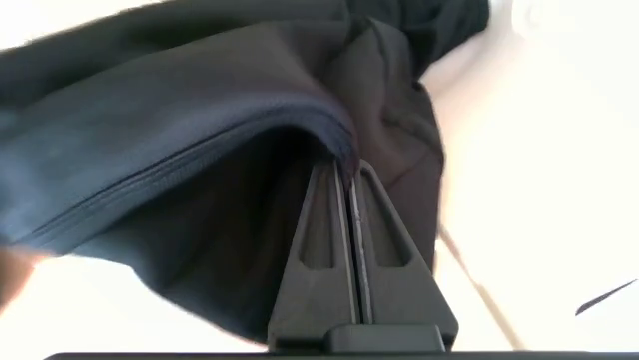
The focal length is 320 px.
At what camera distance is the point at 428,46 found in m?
0.35

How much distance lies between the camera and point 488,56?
13.26 inches

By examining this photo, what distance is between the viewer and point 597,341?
38.3 centimetres

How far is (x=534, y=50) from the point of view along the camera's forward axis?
30.2 centimetres

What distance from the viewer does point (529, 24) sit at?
0.30m

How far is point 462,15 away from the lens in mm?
345

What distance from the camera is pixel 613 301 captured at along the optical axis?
390 mm

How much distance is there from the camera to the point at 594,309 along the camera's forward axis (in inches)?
15.78
